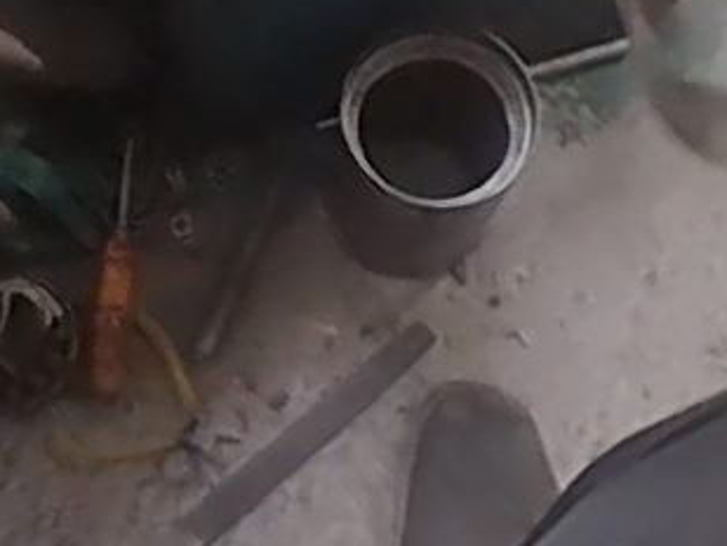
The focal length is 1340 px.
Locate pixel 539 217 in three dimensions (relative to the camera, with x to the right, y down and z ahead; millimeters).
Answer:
(127, -40, 974)

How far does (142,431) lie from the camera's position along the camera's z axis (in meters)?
0.903

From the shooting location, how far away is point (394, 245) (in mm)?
923

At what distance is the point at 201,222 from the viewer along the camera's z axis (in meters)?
0.926

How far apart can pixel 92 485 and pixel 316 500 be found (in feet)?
0.491

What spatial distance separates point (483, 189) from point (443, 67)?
0.086 m

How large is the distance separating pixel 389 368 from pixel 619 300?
0.172 m

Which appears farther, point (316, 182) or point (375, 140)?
point (316, 182)

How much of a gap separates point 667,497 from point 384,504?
1.561ft

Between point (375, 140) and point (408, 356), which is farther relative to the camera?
point (408, 356)

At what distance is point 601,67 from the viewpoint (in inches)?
38.36

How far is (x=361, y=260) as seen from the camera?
3.050 feet

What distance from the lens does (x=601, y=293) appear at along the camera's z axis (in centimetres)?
94.8

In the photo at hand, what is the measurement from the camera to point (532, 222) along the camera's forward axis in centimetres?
97.1

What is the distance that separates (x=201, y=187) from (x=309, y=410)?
17.2cm

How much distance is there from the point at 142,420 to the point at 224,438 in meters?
0.058

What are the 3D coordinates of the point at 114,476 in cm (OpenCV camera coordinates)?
(-16.7, 13.7, 89.3)

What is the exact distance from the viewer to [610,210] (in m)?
0.965

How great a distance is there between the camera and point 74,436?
2.939ft

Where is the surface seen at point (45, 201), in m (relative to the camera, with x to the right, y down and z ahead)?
(-0.221, -0.050, 0.920)
